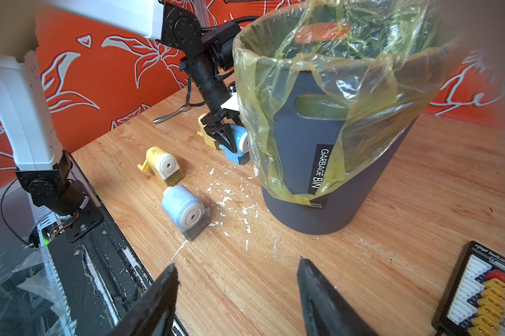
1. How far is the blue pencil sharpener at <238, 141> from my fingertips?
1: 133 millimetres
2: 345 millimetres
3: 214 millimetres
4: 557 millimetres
2
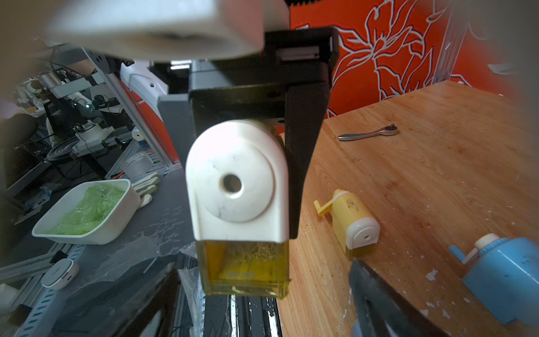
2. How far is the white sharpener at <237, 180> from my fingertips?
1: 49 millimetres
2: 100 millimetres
1
